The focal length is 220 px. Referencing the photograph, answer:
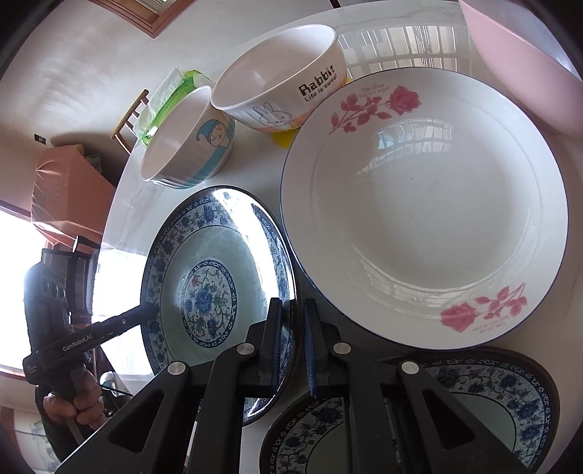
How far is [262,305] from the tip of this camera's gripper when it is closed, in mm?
26

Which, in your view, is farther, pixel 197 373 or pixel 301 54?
pixel 301 54

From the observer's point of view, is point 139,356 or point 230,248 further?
point 139,356

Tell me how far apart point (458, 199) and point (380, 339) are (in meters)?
0.090

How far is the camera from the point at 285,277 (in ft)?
0.431

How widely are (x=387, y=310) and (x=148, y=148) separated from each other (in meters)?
0.277

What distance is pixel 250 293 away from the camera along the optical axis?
0.507 ft

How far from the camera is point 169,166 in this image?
0.160 m

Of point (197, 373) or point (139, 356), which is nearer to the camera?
point (197, 373)

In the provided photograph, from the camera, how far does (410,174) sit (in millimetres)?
117

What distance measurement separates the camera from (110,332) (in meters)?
0.148

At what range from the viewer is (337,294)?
0.330 feet

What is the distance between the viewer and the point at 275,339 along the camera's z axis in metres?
0.089

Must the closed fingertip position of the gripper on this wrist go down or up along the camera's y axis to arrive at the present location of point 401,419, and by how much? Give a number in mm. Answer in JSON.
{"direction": "down", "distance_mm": 21}

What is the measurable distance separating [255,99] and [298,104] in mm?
29

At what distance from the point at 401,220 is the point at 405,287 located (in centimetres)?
3.7

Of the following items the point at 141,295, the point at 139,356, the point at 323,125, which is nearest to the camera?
the point at 323,125

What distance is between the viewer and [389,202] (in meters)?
0.120

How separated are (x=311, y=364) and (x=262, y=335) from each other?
28 millimetres

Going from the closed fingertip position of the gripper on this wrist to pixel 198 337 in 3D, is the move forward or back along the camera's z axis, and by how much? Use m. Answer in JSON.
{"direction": "forward", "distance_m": 0.043}

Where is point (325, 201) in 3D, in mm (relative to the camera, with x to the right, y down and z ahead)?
(21, -28, 132)

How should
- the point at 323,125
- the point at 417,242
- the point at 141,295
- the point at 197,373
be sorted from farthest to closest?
the point at 141,295 → the point at 323,125 → the point at 417,242 → the point at 197,373

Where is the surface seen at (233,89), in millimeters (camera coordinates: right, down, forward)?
(-51, -143, 162)

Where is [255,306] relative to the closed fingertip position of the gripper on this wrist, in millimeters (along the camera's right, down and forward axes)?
(-25, 3, 20)

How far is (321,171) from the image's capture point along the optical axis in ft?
0.444

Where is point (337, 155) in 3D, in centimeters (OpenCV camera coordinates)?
(3.1, -6.1, 13.8)

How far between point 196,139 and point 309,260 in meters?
0.134
